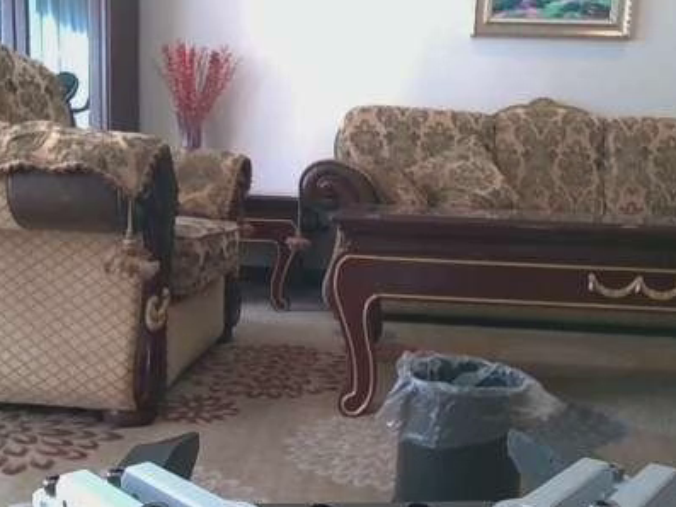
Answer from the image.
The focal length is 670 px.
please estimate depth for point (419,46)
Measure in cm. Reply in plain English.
The distance between the lens and point (419,46) is 351.1 centimetres.
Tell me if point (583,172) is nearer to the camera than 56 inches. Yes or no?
No.
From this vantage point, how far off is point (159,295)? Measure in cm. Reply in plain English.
From where the picture was taken, point (159,295) is about 150.9 centimetres away.
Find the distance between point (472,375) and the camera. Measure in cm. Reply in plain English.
The estimated depth of point (472,375) from the camera is 121.8 centimetres.
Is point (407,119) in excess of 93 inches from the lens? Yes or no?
Yes.
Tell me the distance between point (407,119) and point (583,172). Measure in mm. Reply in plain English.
The Euclidean distance from point (407,119) to point (583,172) measures 863 millimetres.
